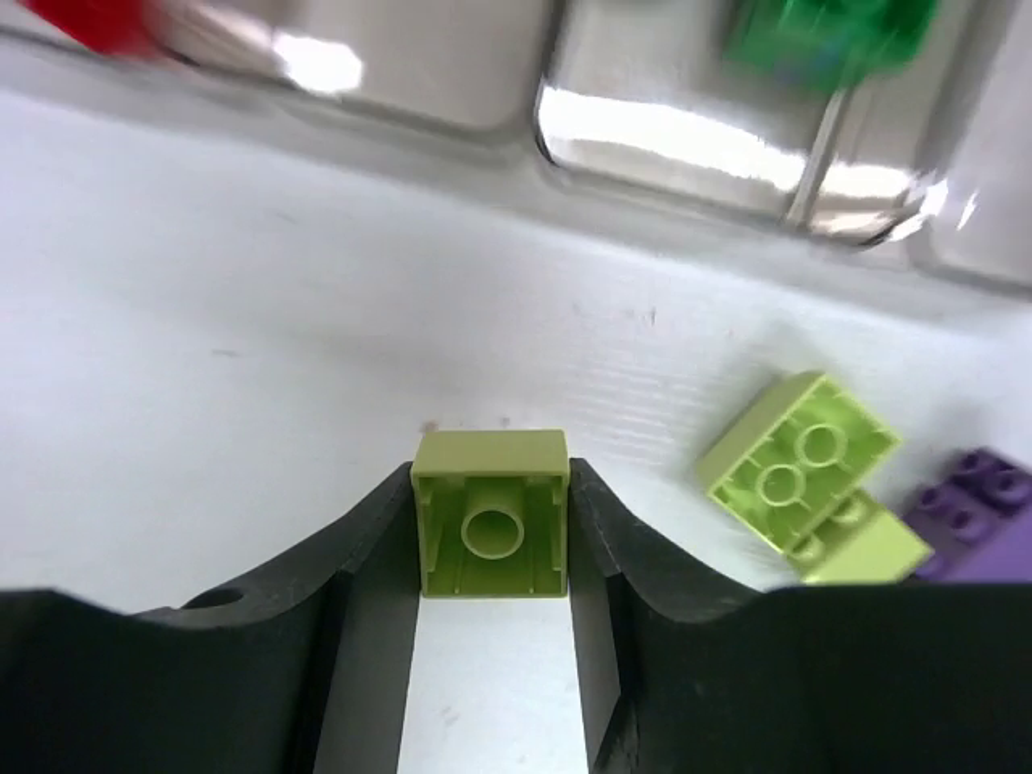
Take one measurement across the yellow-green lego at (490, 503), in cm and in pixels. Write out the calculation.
Real size ≈ 3.6 cm
Edge pixels: (490, 431), (490, 595)
Size in pixels = 595 - 431 = 164 px
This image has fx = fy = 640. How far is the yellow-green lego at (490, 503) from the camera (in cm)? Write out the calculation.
Depth = focal length × real size / size in pixels = 640 × 3.6 / 164 = 14.0 cm
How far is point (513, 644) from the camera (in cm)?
22.6
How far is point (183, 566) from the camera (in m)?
0.224
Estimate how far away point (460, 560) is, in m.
0.134
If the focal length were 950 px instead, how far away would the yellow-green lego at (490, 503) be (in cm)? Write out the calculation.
Depth = focal length × real size / size in pixels = 950 × 3.6 / 164 = 20.9 cm
